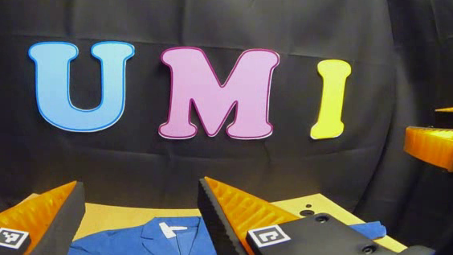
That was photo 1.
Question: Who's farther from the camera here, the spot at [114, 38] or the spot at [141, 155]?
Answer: spot at [141, 155]

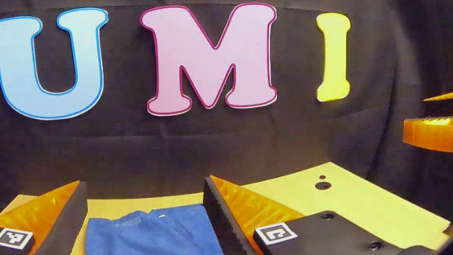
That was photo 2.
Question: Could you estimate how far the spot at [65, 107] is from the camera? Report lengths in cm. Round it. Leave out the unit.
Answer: 51

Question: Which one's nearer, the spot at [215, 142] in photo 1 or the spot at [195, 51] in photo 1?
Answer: spot at [195, 51] in photo 1

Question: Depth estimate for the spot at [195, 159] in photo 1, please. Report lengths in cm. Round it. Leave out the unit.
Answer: 82

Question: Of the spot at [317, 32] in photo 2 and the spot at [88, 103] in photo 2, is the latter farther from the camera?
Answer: No.

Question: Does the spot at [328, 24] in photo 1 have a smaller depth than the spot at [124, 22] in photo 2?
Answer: No.

